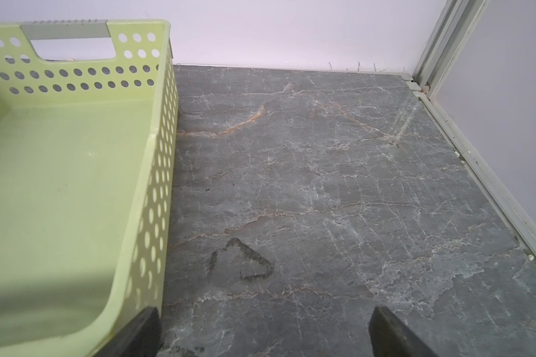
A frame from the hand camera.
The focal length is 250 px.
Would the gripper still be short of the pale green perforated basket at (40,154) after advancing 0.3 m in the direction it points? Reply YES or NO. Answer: NO
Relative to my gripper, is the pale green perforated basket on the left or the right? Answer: Left
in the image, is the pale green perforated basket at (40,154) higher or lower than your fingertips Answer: Higher
